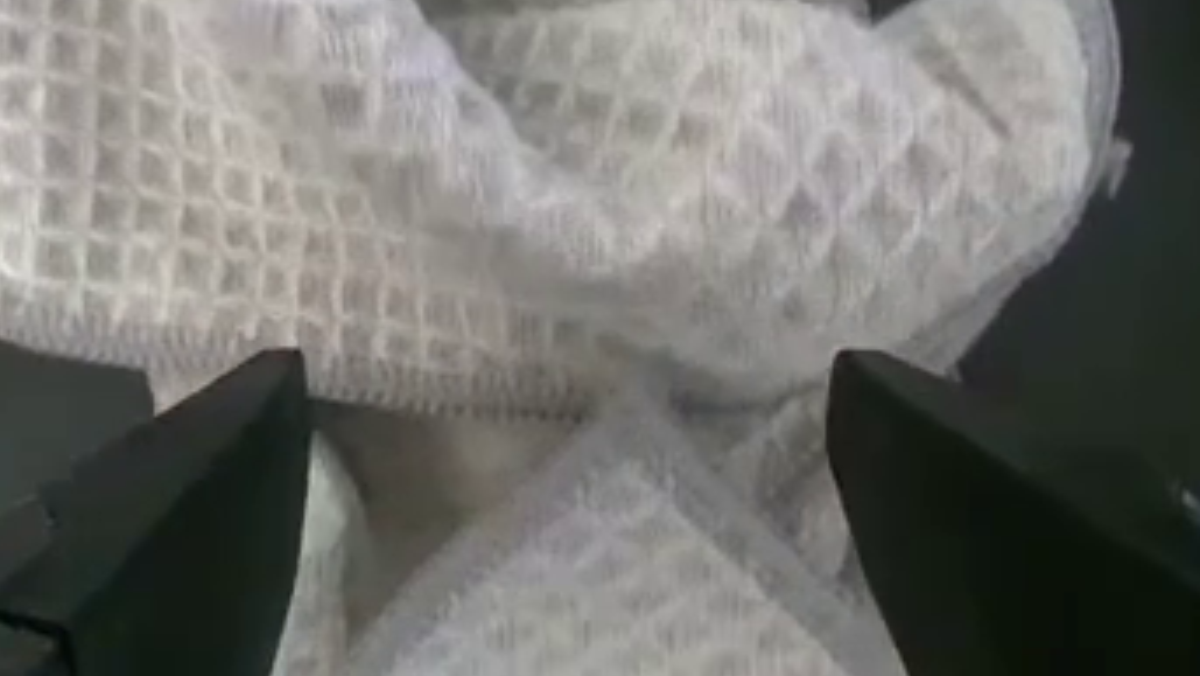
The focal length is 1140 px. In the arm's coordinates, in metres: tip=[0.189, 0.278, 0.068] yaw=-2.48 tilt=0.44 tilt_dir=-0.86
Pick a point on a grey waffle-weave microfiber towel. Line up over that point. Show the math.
Grey waffle-weave microfiber towel: at (341, 43)
Spot straight below the gripper: (567, 414)
Gap right in the image ~ -0.023 m
Gap up in the image ~ 0.038 m
Image right, in the arm's axes = (cos(yaw), sin(yaw)) = (cos(-2.48), sin(-2.48)) = (-0.789, -0.614)
Image up, in the arm's axes = (-sin(yaw), cos(yaw)) = (0.614, -0.789)
Move = gap right * image right + gap up * image up = -0.023 * (-0.789, -0.614) + 0.038 * (0.614, -0.789) = (0.041, -0.016) m
Target = tip + move = (0.189, 0.278) + (0.041, -0.016) = (0.230, 0.262) m
Length of the move = sqrt(0.041**2 + (-0.016)**2) = 0.044 m
Lined up before moving (within 0.02 m)? 0.044 >= 0.02, so no
